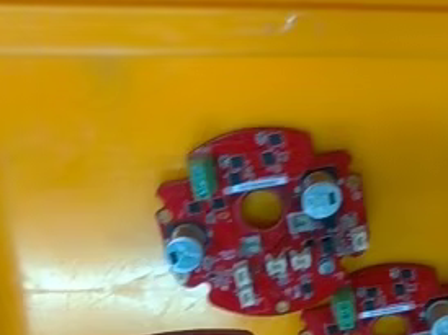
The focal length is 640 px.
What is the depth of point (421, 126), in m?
0.281
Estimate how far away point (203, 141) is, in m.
0.275
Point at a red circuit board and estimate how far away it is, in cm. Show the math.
Location: (296, 257)
Opposite edges: (163, 236), (363, 206)
Span in pixels = √((363 - 163)² + (236 - 206)²) = 202 px
Physical span ≈ 9.0 cm
Distance = focal length · physical span / span in pixels = 640 · 9.0 / 202 = 28.5 cm
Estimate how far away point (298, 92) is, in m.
0.269
